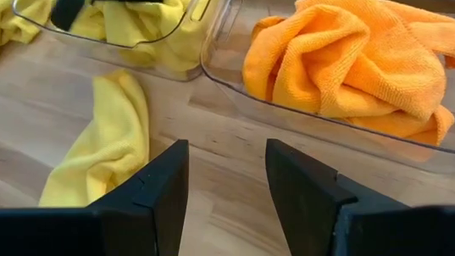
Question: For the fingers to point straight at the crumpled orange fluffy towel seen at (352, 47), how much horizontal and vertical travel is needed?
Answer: 11 centimetres right and 2 centimetres up.

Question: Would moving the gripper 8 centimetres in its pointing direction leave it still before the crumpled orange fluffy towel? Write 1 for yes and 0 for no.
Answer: 1

